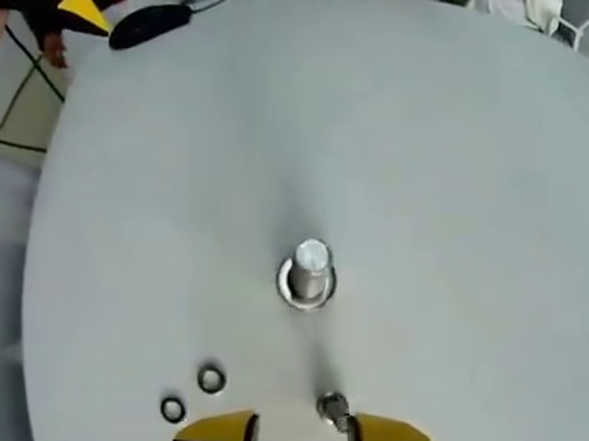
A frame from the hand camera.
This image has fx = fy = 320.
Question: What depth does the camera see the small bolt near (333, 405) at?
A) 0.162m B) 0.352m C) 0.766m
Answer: A

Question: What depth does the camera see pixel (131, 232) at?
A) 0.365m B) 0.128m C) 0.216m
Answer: C

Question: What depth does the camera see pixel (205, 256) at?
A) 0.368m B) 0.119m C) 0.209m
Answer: C

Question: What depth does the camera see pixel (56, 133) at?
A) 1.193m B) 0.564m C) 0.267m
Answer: C

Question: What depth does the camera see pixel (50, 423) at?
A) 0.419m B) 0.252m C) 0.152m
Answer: C

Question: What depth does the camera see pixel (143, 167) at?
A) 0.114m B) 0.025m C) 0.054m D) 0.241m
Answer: D

